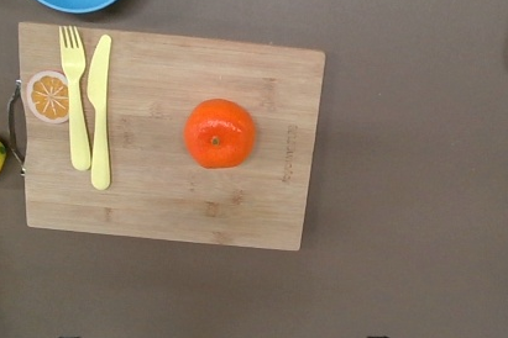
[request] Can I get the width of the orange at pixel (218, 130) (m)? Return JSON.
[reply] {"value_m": 0.073}
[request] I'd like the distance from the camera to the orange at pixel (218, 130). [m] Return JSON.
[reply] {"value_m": 0.484}
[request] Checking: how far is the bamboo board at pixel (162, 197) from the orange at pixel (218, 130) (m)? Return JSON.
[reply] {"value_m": 0.133}
